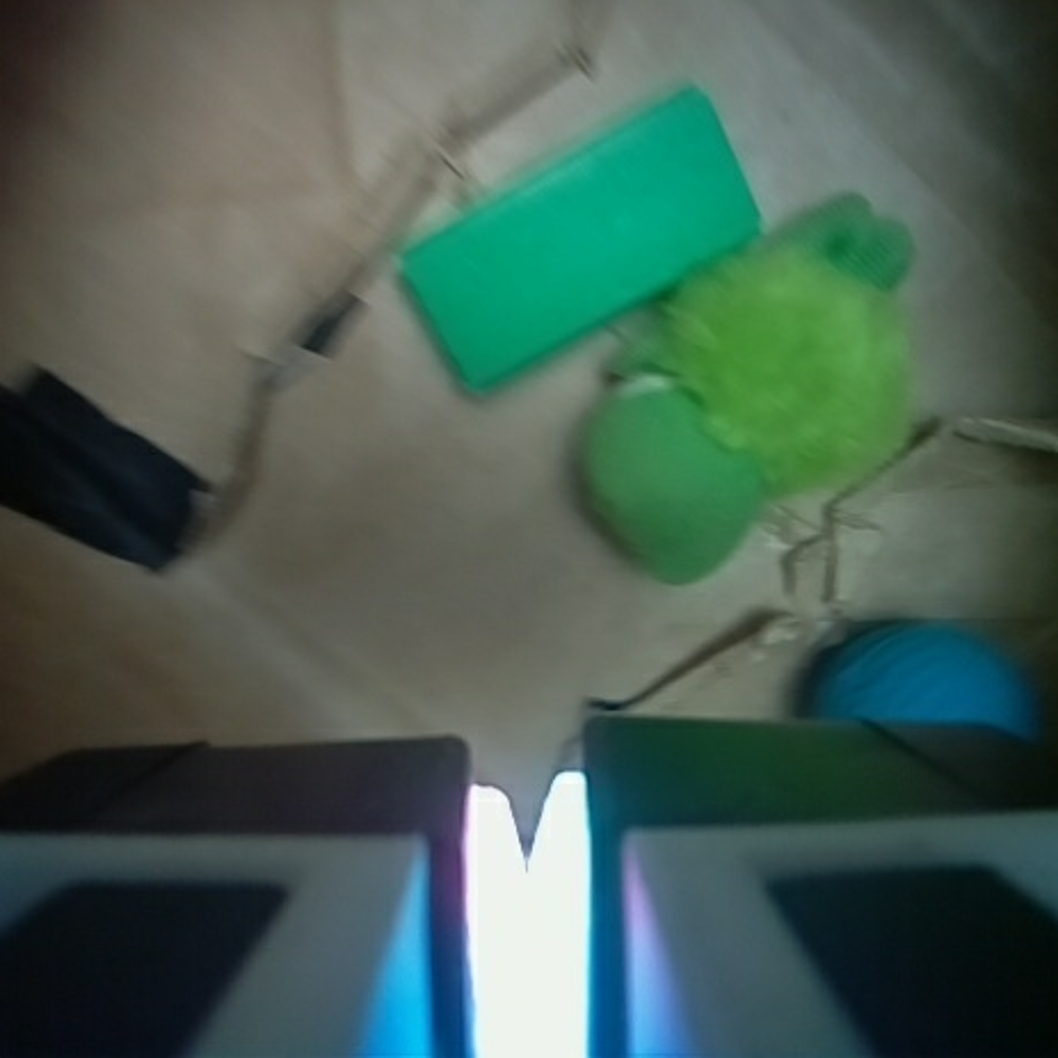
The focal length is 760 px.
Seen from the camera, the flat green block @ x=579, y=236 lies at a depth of 13.2 cm.
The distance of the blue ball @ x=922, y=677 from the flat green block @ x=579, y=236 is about 10.6 cm.
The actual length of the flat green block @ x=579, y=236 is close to 6.2 cm.
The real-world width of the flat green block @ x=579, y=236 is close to 3.0 cm.
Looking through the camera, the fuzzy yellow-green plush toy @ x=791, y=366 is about 11.7 cm away.
